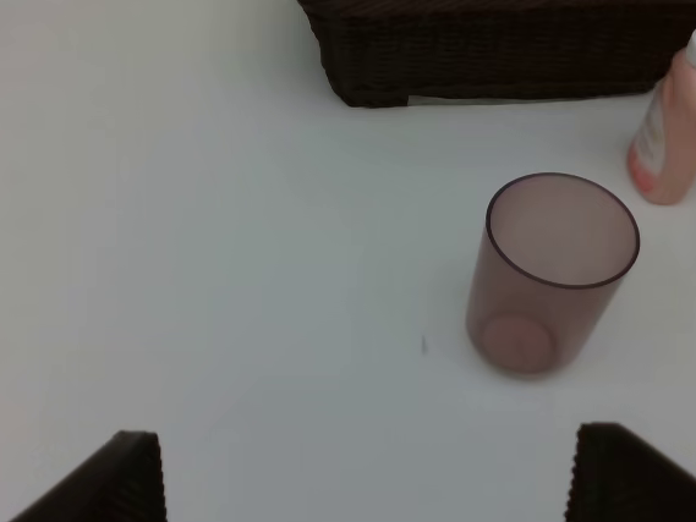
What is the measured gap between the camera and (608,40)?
487mm

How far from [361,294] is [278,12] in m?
0.276

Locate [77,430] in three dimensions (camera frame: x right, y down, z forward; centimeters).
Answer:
(-13.8, 8.7, 38.1)

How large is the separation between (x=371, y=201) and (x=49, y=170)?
0.693 ft

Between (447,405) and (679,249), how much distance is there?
0.183m

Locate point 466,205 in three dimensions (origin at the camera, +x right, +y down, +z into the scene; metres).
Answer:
(0.076, -0.035, 0.478)

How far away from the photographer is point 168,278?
1.443ft

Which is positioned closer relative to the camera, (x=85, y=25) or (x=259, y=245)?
(x=259, y=245)

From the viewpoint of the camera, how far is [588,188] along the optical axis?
35.7 cm

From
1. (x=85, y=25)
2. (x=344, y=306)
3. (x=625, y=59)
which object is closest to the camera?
(x=344, y=306)

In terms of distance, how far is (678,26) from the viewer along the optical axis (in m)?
0.480

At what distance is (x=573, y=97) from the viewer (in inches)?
21.14

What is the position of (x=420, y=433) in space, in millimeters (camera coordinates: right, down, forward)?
(37, 89, 383)

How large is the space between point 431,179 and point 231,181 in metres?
0.131

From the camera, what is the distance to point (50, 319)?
1.382 ft

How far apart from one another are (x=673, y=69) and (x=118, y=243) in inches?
13.49

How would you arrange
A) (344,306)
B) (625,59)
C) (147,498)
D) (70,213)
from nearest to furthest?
1. (147,498)
2. (344,306)
3. (70,213)
4. (625,59)

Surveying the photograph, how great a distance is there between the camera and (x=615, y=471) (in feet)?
0.341

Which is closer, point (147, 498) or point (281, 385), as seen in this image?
point (147, 498)

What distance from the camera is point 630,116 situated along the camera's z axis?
52.9 cm

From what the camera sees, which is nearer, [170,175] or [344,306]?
[344,306]

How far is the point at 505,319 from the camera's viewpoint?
1.177 feet

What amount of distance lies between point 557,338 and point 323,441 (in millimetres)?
128
